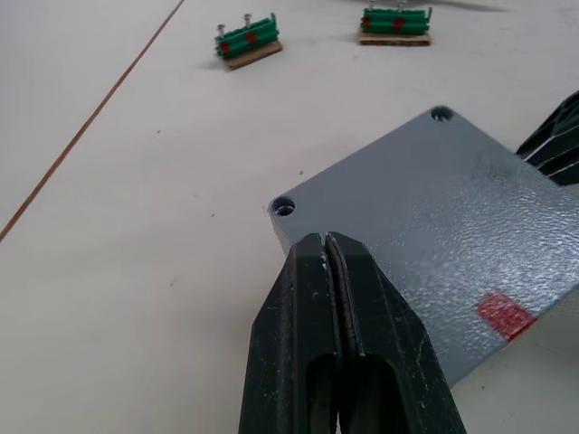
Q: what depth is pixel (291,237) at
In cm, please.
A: About 11.0 cm.
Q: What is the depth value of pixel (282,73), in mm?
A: Its depth is about 242 mm.
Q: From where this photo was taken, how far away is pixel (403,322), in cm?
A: 6.6 cm, roughly.
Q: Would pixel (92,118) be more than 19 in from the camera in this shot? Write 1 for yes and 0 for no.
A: 0
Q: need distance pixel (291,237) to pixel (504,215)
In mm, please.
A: Just about 64 mm.
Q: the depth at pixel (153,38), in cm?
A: It's 27.8 cm away.
